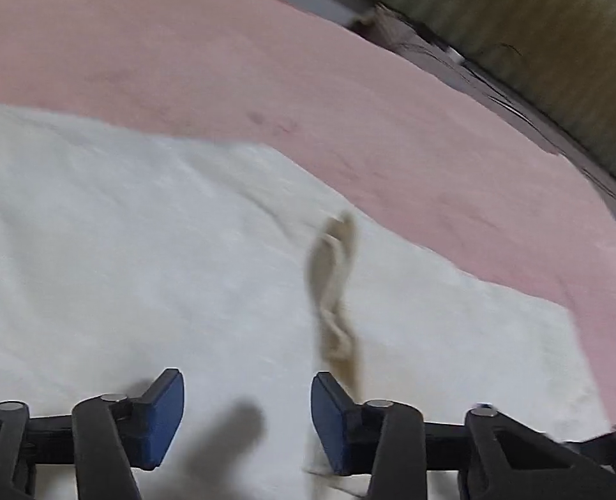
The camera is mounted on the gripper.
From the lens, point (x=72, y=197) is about 207 millimeters away.
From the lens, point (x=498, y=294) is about 299 millimeters away.
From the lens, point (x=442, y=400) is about 210 millimeters away.
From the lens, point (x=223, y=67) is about 378 millimeters away.
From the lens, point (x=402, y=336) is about 224 millimeters away.
